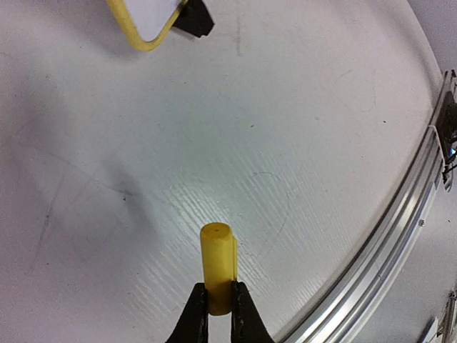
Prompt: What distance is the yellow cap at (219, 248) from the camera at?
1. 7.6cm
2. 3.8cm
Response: 1

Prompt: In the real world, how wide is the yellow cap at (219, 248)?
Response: 1.2cm

